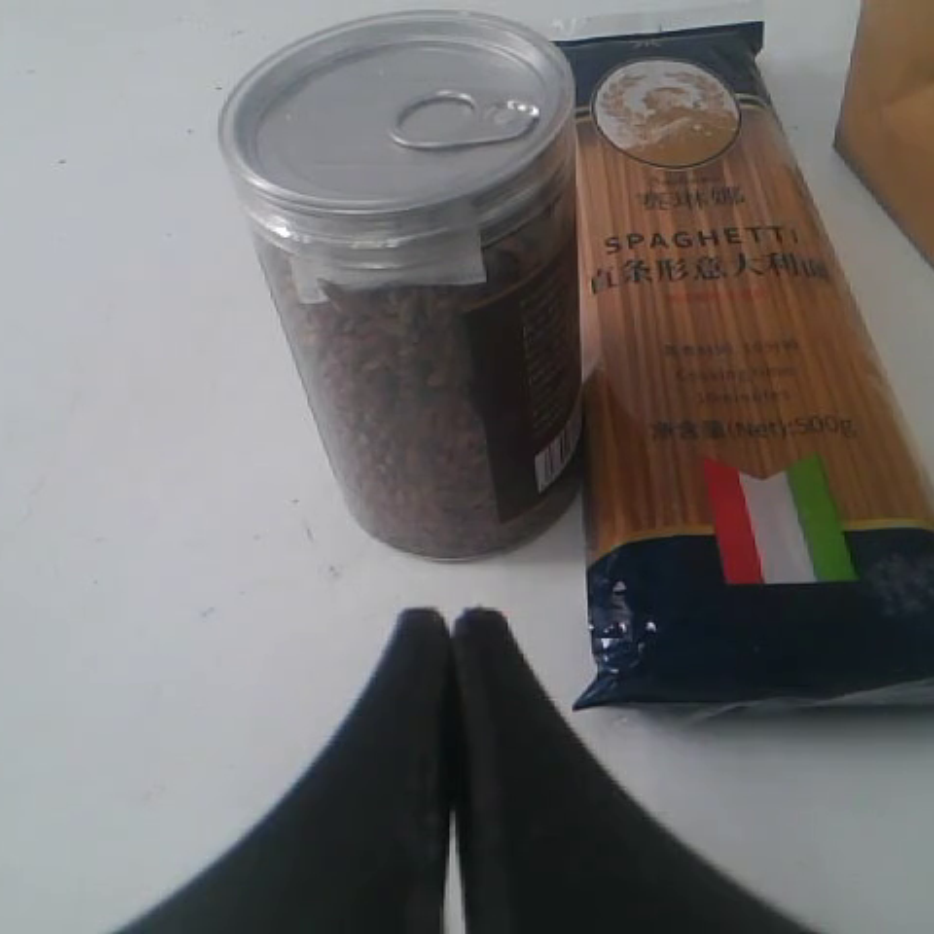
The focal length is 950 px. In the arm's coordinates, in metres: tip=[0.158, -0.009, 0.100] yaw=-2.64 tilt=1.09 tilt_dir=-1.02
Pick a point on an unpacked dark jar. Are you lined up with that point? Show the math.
Unpacked dark jar: pixel (409, 292)
Going straight down, the gripper lands at: (490, 928)
Gap right in the picture ≈ -0.010 m
Gap up in the picture ≈ 0.090 m
Picture right, in the arm's axes = (cos(yaw), sin(yaw)) = (cos(-2.64), sin(-2.64)) = (-0.877, -0.481)
Picture up, in the arm's axes = (-sin(yaw), cos(yaw)) = (0.481, -0.877)
Move = gap right × picture right + gap up × picture up = -0.010 × (-0.877, -0.481) + 0.090 × (0.481, -0.877) = (0.052, -0.074) m
Goal = tip + move = (0.158, -0.009) + (0.052, -0.074) = (0.210, -0.083) m
Length of the move = √(0.052² + (-0.074)²) = 0.090 m
Lined up (within 0.02 m)? 0.090 ≥ 0.02, so no
